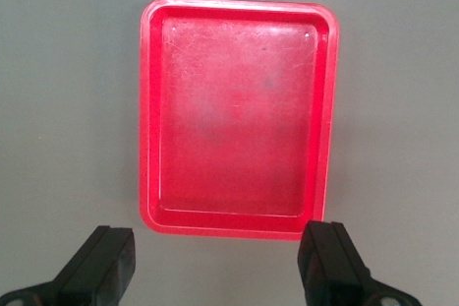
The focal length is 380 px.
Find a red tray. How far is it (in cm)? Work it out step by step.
Pixel: (236, 103)
Endpoints: (230, 236), (241, 1)
Span in the image = sqrt((241 - 230)**2 + (236 - 1)**2) = 235 px
Physical span ~ 33.1 cm
Distance from the camera = focal length * physical span / span in the image = 380 * 33.1 / 235 = 53.5 cm
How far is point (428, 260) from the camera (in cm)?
58.0
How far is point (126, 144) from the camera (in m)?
0.562
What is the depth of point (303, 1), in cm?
52.6
